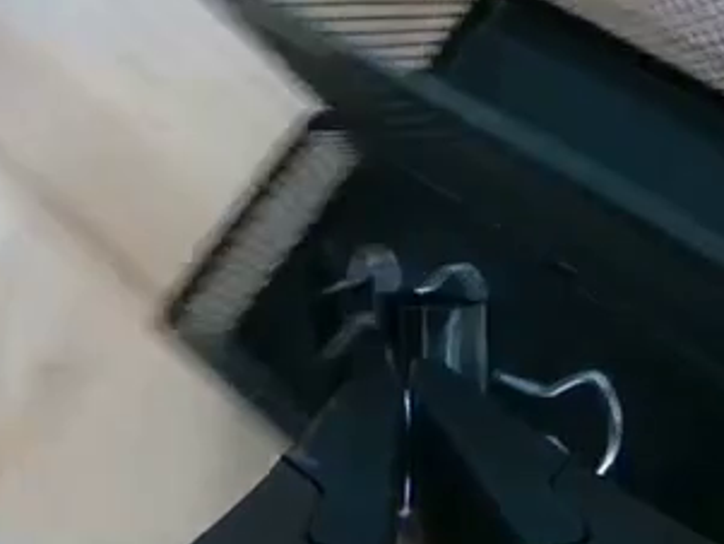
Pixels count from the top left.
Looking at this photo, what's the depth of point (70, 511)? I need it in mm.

I'd estimate 188 mm.

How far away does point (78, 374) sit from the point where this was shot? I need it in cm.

I'd estimate 19.5 cm.

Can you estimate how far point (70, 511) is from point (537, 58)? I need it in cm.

Estimated: 15.3 cm.

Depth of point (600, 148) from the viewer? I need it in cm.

Looks like 16.5 cm.

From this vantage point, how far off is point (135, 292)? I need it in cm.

Somewhere near 19.5 cm.

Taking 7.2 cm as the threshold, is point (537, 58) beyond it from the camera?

Yes

